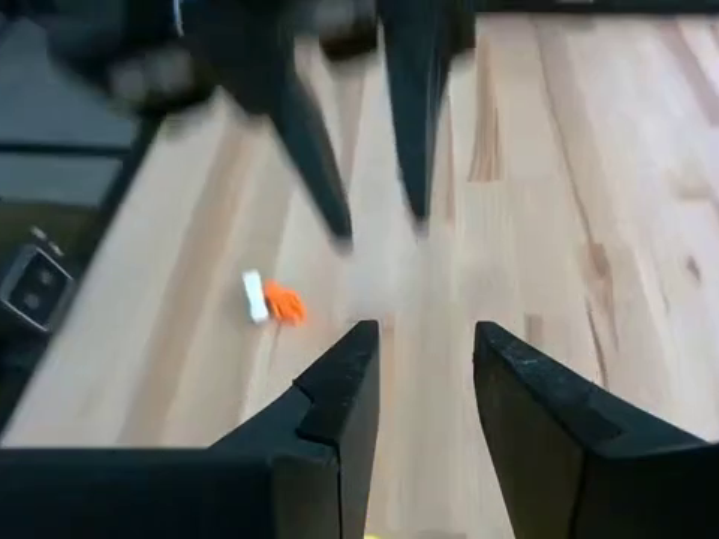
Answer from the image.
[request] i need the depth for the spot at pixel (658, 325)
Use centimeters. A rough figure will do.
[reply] 31 centimeters.
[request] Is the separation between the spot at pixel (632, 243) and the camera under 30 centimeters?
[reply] no
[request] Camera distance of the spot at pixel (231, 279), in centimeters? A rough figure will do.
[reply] I'd say 36 centimeters.
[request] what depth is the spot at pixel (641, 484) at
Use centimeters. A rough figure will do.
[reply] Looks like 5 centimeters.
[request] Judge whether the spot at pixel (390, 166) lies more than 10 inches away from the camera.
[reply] yes
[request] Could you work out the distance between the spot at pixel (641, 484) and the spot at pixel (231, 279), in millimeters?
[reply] That's roughly 335 millimeters.
